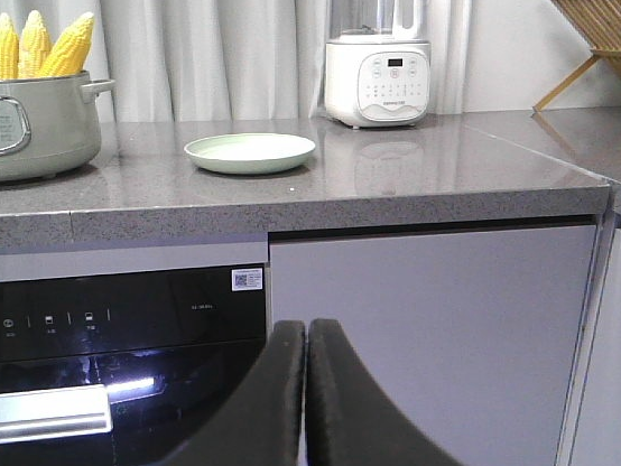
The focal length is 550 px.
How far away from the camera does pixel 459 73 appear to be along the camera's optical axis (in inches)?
50.47

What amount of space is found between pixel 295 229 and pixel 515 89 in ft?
2.95

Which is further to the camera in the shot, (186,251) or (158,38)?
(158,38)

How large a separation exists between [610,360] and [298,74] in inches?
33.07

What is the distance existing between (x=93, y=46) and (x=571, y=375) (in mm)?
1080

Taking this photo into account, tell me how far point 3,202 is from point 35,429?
1.008 ft

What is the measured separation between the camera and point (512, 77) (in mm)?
1330

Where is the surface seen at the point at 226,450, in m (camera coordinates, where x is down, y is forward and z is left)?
(0.027, 0.070, 0.010)

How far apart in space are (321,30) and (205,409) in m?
0.83

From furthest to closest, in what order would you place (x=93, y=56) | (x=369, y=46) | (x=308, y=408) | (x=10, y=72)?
(x=93, y=56), (x=369, y=46), (x=10, y=72), (x=308, y=408)

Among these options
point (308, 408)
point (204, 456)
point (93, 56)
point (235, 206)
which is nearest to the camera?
point (204, 456)

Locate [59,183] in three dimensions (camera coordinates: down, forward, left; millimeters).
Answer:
(-67, 749, 336)

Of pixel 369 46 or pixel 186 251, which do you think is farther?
pixel 369 46

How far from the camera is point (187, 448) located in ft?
0.23

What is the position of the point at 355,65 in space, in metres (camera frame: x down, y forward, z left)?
(-0.321, 1.057, -0.088)

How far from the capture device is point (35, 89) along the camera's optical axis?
70.4 centimetres

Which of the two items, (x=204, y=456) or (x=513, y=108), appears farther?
(x=513, y=108)

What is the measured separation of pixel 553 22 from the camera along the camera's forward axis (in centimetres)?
129.5

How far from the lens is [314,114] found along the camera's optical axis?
4.180ft

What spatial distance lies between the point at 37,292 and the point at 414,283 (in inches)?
18.79

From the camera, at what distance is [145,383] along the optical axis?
0.75 meters

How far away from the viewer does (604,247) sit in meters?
0.76

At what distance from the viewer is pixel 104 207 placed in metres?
0.65
